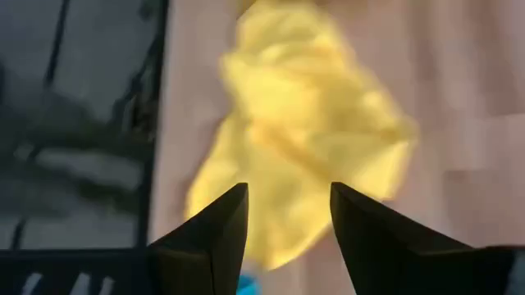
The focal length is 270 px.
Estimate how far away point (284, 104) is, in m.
0.290
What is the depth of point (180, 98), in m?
0.355
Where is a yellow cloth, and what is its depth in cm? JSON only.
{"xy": [314, 130], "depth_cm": 28.2}
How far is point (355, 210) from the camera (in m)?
0.081
